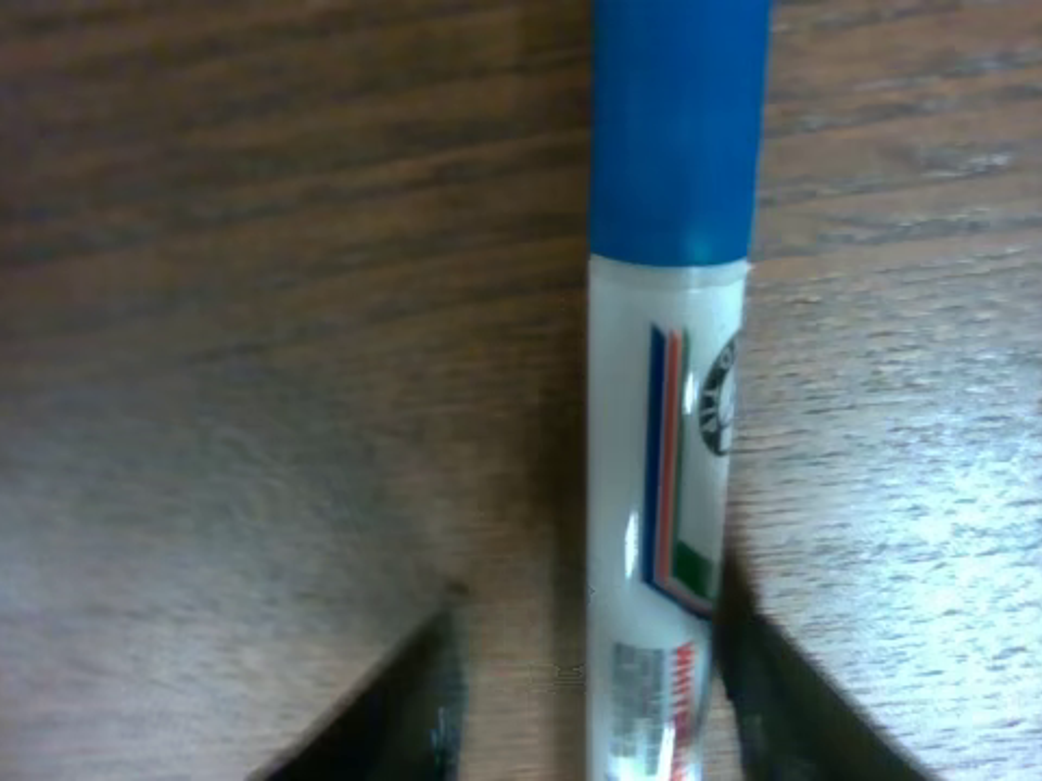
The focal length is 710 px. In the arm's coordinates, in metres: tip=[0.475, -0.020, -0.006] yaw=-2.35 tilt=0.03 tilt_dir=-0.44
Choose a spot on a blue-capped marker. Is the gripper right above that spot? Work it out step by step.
Blue-capped marker: at (678, 46)
Where the gripper would land: (600, 646)
Error right in the picture ~ 0.006 m
Error up in the picture ~ 0.072 m
Picture right, in the arm's axes = (cos(yaw), sin(yaw)) = (cos(-2.35), sin(-2.35)) = (-0.703, -0.711)
Picture up, in the arm's axes = (-sin(yaw), cos(yaw)) = (0.711, -0.703)
Move = error right * picture right + error up * picture up = 0.006 * (-0.703, -0.711) + 0.072 * (0.711, -0.703) = (0.047, -0.055) m
Target = tip + move = (0.475, -0.020) + (0.047, -0.055) = (0.522, -0.075) m
Length of the move = sqrt(0.047**2 + (-0.055)**2) = 0.072 m
Lined up (within 0.02 m)? 0.072 >= 0.02, so no
